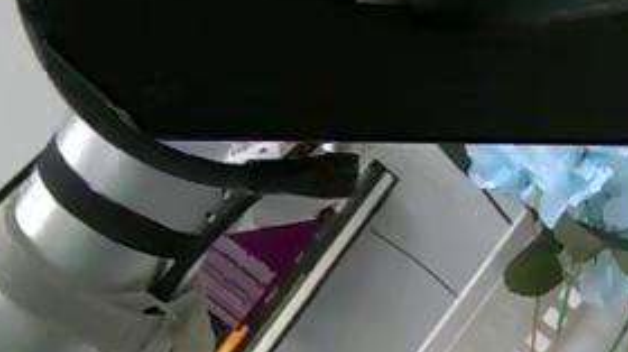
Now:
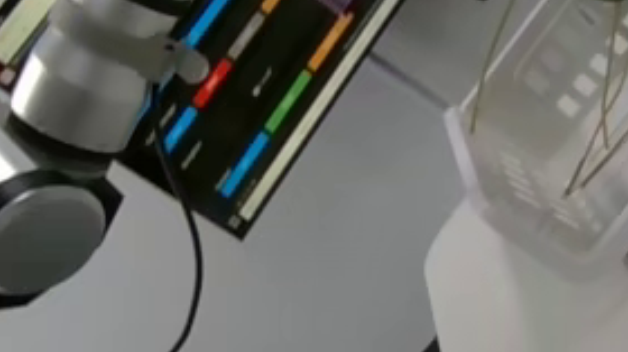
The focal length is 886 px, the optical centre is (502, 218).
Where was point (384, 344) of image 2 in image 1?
out of view
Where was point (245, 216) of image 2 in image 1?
out of view
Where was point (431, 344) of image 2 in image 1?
out of view
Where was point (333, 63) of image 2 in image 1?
out of view
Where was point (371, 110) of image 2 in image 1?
out of view
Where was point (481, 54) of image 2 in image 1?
out of view
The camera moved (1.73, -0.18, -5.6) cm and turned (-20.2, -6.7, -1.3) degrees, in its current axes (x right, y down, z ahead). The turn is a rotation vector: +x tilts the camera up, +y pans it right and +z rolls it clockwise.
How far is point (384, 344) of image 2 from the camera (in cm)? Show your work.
Match in image 1: out of view, so can't triangulate
Depth by eye ≈ 280.2 cm
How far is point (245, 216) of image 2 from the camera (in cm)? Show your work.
Match in image 1: out of view, so can't triangulate
Depth by eye ≈ 193.8 cm
